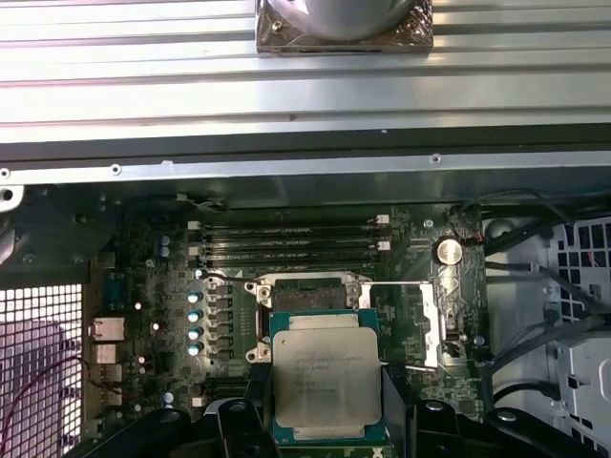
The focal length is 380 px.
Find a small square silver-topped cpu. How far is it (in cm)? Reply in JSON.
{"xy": [326, 367], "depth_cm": 15.3}
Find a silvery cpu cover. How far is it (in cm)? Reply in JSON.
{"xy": [291, 26], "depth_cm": 33.1}
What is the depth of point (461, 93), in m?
0.332
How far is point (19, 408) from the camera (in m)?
0.212
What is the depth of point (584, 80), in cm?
33.1
